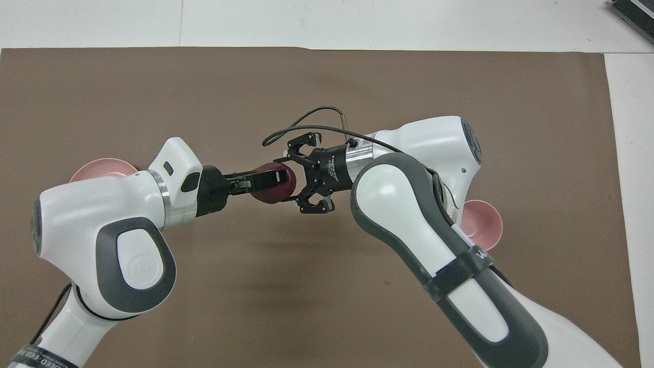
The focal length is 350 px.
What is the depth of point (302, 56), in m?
0.916
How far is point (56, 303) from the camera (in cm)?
46.9
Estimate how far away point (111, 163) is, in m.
0.862
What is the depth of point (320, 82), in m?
0.910
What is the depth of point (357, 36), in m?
0.942
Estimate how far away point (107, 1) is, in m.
0.949
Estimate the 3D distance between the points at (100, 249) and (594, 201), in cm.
105.5
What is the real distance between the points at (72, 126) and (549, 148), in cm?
122.1
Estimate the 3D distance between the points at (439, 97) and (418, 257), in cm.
66.9
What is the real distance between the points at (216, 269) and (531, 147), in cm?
84.8
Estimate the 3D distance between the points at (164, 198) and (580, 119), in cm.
99.6
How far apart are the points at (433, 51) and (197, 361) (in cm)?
97.3
